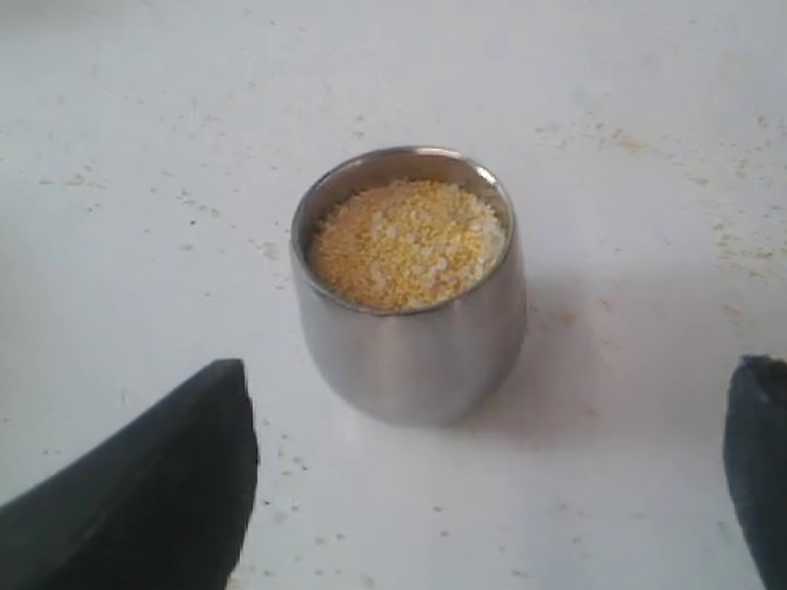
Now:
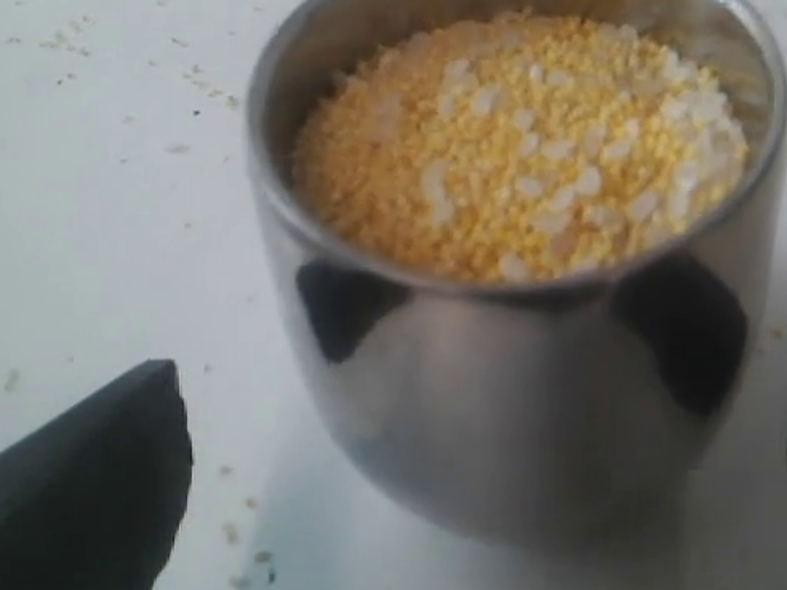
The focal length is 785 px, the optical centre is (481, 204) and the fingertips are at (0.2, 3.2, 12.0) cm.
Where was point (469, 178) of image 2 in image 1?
[391, 267]
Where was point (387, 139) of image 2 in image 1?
[351, 253]
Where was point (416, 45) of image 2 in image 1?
[354, 203]
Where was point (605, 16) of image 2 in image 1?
[442, 179]
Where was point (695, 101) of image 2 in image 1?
[484, 222]
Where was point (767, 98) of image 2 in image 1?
[508, 219]
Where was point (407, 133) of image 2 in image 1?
[359, 249]
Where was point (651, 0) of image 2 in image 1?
[462, 174]
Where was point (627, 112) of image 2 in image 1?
[455, 230]
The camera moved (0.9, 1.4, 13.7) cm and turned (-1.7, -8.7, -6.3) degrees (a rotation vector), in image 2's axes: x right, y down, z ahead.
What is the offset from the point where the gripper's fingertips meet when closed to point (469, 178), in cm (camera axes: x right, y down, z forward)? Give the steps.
Match in image 1: (391, 267)
Lens distortion: small
With the camera's turn undone = (391, 267) rotated by (1.7, 8.7, 6.3) degrees = (505, 240)
Shift in y = 240 - 178 = 62 px
Pixels from centre = 240 - 204 = 36 px
Depth = (focal length · move down - pixels from centre · move ahead) / shift = (785 · 1.4 - 36 · 13.7) / 62 = (1099 - 493.2) / 62 = 605.8 / 62 = 9.8 cm
Right of the camera = (x - centre x) · depth / focal length = (469 - 481) · 9.8 / 785 = -0.1 cm
Down from the camera = (y - centre y) · depth / focal length = (178 - 204) · 9.8 / 785 = -0.3 cm
Offset = (right, down, depth) - fingertips = (-0.1, -0.3, 9.8) - (0.2, 3.2, 12.0) = (-0.3, -3.5, -2.2) cm
Would closing now pinch that exact spot? no
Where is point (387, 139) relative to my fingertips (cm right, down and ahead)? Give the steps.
Match in image 1: (351, 253)
Lens distortion: small
With the camera's turn undone = (351, 253) rotated by (1.7, 8.7, 6.3) degrees = (468, 221)
Shift in y = 221 - 139 = 82 px
Pixels from centre = 221 - 204 = 17 px
Depth = (focal length · move down - pixels from centre · move ahead) / shift = (785 · 1.4 - 17 · 13.7) / 82 = (1099 - 232.9) / 82 = 866.1 / 82 = 10.6 cm
Right of the camera = (x - centre x) · depth / focal length = (387 - 481) · 10.6 / 785 = -1.3 cm
Down from the camera = (y - centre y) · depth / focal length = (139 - 204) · 10.6 / 785 = -0.9 cm
Offset = (right, down, depth) - fingertips = (-1.3, -0.9, 10.6) - (0.2, 3.2, 12.0) = (-1.5, -4.1, -1.4) cm
Would closing now pinch that exact spot? no
